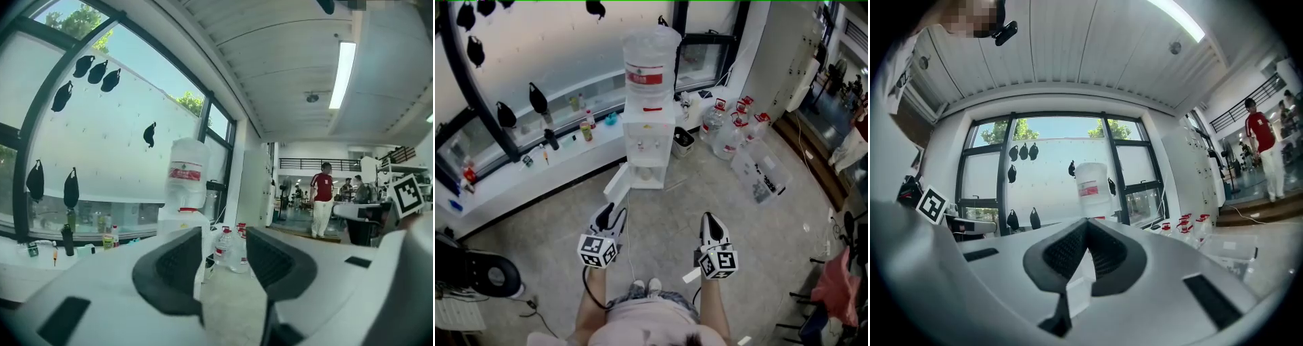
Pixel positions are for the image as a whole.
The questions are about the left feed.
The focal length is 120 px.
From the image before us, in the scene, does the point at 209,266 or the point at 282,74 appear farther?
the point at 282,74

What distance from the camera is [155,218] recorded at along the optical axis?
1248 mm

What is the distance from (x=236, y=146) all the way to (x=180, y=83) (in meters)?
1.55

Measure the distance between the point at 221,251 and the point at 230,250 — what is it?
0.11 metres

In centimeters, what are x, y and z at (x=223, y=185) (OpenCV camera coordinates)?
(14.1, 25.1, 226.7)

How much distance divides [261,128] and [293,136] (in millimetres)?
914

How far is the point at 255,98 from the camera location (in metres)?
2.07

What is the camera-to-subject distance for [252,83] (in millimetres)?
1723

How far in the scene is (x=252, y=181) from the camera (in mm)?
2105

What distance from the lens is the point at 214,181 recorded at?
2.02 meters

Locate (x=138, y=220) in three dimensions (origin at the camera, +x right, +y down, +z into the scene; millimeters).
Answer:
(-827, 498, 1087)

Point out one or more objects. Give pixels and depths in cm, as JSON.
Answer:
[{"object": "dispenser", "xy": [184, 218], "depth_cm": 64.6}]

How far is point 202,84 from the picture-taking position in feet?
5.31

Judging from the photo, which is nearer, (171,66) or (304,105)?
(171,66)

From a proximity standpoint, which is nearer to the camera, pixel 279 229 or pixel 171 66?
pixel 171 66

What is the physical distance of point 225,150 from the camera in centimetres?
230.5

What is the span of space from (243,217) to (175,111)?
80.49 inches

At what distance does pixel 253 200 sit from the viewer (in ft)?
6.65
